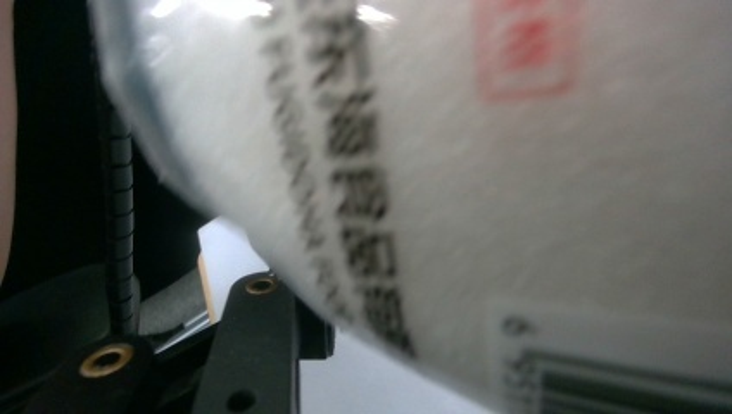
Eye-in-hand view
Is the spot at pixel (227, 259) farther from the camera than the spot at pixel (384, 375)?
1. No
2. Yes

2.

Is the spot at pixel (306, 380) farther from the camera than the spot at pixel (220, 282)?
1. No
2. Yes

1.

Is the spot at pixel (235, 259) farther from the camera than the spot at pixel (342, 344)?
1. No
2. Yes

2.

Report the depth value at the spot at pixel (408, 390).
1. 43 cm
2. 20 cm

2.

